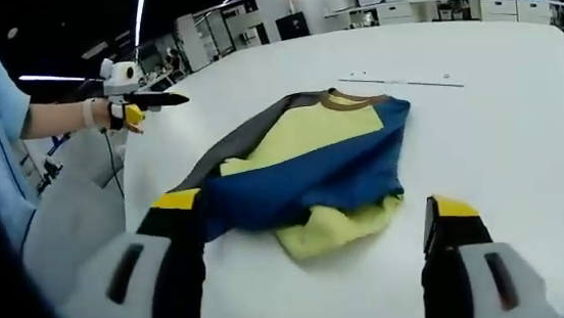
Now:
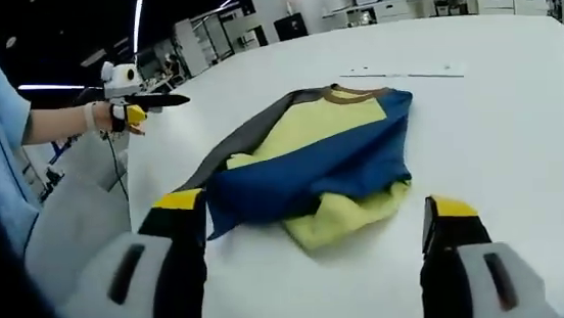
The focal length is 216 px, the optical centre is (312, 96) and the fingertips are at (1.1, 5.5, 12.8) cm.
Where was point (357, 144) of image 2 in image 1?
[351, 154]
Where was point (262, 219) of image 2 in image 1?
[253, 226]
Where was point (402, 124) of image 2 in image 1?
[397, 135]
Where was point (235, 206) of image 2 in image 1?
[227, 212]
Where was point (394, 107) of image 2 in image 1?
[391, 116]
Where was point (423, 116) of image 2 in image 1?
[420, 124]
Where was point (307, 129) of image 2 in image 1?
[302, 135]
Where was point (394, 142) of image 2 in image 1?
[390, 153]
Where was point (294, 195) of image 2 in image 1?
[285, 205]
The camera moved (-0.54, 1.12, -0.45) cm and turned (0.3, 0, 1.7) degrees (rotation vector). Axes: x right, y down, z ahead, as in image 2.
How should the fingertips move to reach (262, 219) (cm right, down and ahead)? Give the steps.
Match in image 1: (253, 226)
Lens distortion: too large to triangulate
Estimated depth: about 19.3 cm
Right of the camera: about -5.2 cm
Down from the camera: about 12.7 cm
Offset = (right, down, depth) - fingertips = (-5.2, 12.7, 19.3) - (1.1, 5.5, 12.8) = (-6.3, 7.2, 6.5) cm
Is that point where the fingertips would close? no
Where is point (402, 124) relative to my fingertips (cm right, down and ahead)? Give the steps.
Match in image 1: (397, 135)
Lens distortion: small
Corrected for the turn = (397, 135) rotated by (-0.3, 0, -1.7) degrees = (398, 134)
Disparity in y = 134 - 124 = 10 px
Pixels from centre = 134 - 96 = 38 px
Depth = (focal length * move down - pixels from centre * move ahead) / disparity = (216 * 1.12 - 38 * (-0.45)) / 10 = (241.92 - (-17.1)) / 10 = 259.02 / 10 = 25.9 cm
Right of the camera: about 11.5 cm
Down from the camera: about 3.5 cm
Offset = (right, down, depth) - fingertips = (11.5, 3.5, 25.9) - (1.1, 5.5, 12.8) = (10.4, -2.0, 13.1) cm
Is that point where the fingertips would close? no
